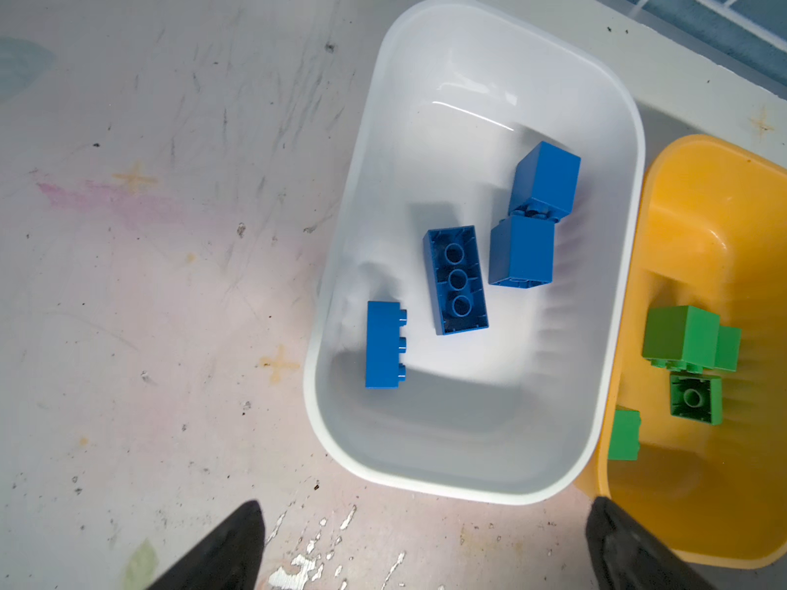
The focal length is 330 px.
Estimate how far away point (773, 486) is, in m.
0.226
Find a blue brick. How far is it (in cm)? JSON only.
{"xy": [385, 371], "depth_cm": 19.2}
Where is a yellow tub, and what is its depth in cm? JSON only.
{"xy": [736, 250], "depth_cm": 27.6}
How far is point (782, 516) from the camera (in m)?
0.216
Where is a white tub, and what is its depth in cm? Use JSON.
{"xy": [487, 428], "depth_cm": 23.3}
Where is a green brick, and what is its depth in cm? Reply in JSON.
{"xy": [693, 390], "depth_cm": 25.3}
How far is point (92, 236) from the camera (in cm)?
19.4
